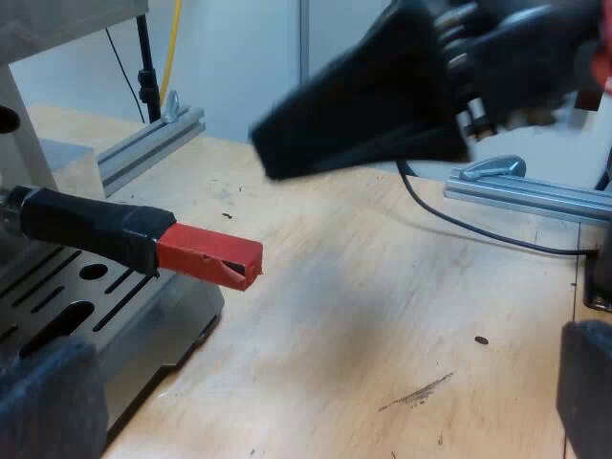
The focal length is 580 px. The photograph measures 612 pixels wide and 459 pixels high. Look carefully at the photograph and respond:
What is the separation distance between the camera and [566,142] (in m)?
1.078

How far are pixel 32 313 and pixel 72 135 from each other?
1.402ft

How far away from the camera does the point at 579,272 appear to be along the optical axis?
1.697ft

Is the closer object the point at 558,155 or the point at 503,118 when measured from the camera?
the point at 503,118

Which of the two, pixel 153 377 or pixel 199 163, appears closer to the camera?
pixel 153 377

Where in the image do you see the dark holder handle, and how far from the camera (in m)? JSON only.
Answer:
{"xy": [91, 226], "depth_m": 0.276}

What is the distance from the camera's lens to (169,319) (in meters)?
0.384

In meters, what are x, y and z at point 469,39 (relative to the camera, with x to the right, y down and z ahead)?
(0.053, -0.070, 0.199)

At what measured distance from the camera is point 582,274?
514 millimetres

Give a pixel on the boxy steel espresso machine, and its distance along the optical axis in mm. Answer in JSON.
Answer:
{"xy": [96, 316], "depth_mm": 370}

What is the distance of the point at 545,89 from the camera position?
203mm

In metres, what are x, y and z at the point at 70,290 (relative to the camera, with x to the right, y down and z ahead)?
(-0.163, 0.031, 0.390)

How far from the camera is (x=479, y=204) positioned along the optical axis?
2.018ft

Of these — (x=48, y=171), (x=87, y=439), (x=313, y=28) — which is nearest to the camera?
(x=87, y=439)

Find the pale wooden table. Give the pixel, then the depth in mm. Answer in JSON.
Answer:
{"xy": [382, 316], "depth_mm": 462}

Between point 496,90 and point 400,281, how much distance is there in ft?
1.011

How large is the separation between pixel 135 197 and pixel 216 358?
259 mm

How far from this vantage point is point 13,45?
0.817 ft

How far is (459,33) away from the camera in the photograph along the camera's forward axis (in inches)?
7.72

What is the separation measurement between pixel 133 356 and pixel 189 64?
3.705 feet
